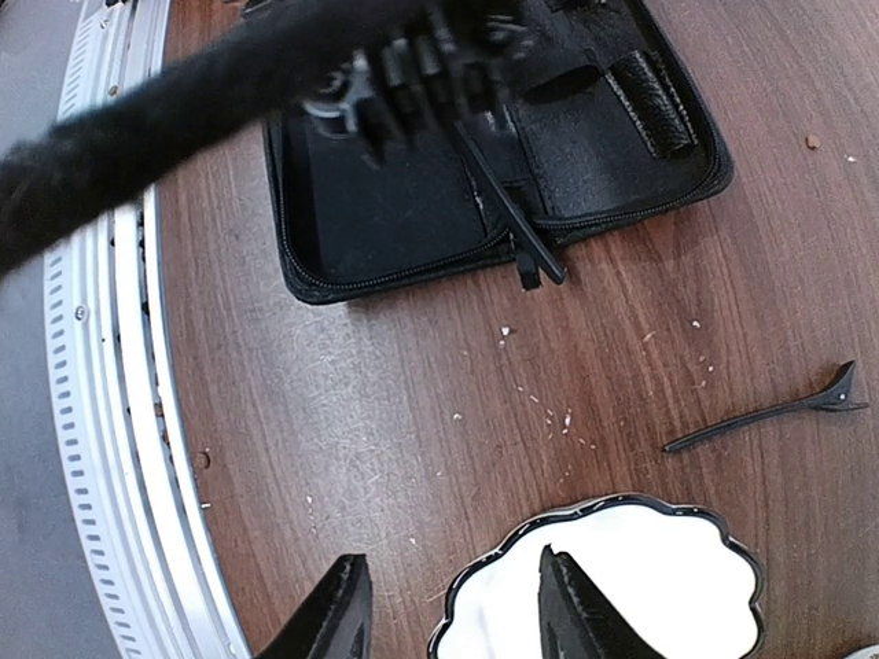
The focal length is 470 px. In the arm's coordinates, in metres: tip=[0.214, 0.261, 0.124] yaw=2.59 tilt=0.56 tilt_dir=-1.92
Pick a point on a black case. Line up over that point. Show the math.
Black case: at (614, 144)
Where the gripper would land: (485, 480)
Error right in the picture ~ 0.066 m
Error up in the picture ~ 0.150 m
Picture right, in the arm's axes = (cos(yaw), sin(yaw)) = (cos(2.59), sin(2.59)) = (-0.852, 0.524)
Picture up, in the arm's axes = (-sin(yaw), cos(yaw)) = (-0.524, -0.852)
Move = error right * picture right + error up * picture up = 0.066 * (-0.852, 0.524) + 0.150 * (-0.524, -0.852) = (-0.135, -0.093) m
New position = tip + move = (0.214, 0.261) + (-0.135, -0.093) = (0.079, 0.168) m
Distance to move = sqrt((-0.135)**2 + (-0.093)**2) = 0.164 m
Lined up before moving (within 0.02 m)? 0.164 >= 0.02, so no
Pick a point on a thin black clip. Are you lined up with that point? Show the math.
Thin black clip: at (834, 398)
Where the gripper would land: (485, 480)
Error right in the picture ~ 0.173 m
Error up in the picture ~ 0.026 m
Picture right, in the arm's axes = (cos(yaw), sin(yaw)) = (cos(2.59), sin(2.59)) = (-0.852, 0.524)
Picture up, in the arm's axes = (-sin(yaw), cos(yaw)) = (-0.524, -0.852)
Move = error right * picture right + error up * picture up = 0.173 * (-0.852, 0.524) + 0.026 * (-0.524, -0.852) = (-0.161, 0.069) m
New position = tip + move = (0.214, 0.261) + (-0.161, 0.069) = (0.053, 0.330) m
Distance to move = sqrt((-0.161)**2 + 0.069**2) = 0.175 m
Lined up (within 0.02 m)? 0.175 >= 0.02, so no
